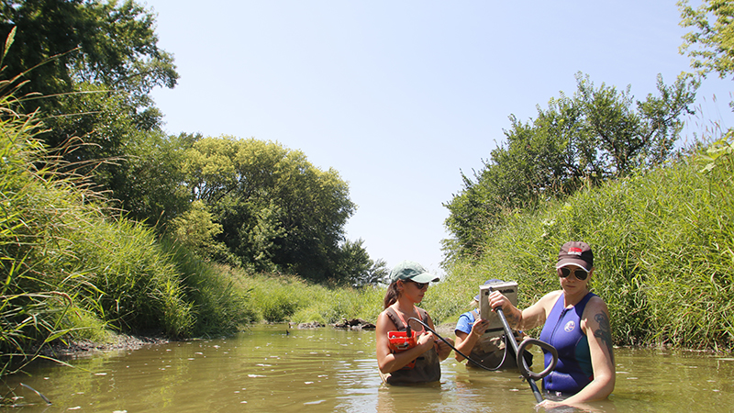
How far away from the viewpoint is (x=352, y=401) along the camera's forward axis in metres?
4.31

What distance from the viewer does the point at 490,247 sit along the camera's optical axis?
510 inches

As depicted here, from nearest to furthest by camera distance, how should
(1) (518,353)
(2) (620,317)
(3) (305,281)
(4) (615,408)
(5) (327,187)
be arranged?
(1) (518,353) < (4) (615,408) < (2) (620,317) < (3) (305,281) < (5) (327,187)

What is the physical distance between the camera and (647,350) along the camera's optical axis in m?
7.51

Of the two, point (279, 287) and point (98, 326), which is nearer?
point (98, 326)

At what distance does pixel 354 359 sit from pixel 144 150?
1461cm

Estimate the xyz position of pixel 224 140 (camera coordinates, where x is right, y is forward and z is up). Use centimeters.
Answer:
(-1590, 5006, 731)

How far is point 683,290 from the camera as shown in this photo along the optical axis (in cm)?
670

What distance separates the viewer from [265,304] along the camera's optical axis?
20.4 metres

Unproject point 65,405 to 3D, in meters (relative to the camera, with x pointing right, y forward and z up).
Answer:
(-2.62, 3.90, -1.73)

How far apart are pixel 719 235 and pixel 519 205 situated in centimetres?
1468

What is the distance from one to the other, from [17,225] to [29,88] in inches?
367

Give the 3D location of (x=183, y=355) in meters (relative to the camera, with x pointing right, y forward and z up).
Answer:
(-3.12, 7.65, -2.54)

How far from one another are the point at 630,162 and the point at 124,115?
22.5 m

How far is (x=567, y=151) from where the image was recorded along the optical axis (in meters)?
24.6

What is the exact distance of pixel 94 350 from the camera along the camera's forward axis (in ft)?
23.8

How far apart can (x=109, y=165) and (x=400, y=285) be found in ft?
52.8

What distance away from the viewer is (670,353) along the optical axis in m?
6.98

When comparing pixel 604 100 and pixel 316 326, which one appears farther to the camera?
pixel 604 100

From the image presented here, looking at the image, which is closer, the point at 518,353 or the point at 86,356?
the point at 518,353

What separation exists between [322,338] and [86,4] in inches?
552

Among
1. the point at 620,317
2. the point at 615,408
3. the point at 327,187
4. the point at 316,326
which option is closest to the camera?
the point at 615,408

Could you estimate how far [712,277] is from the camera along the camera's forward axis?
20.3 feet
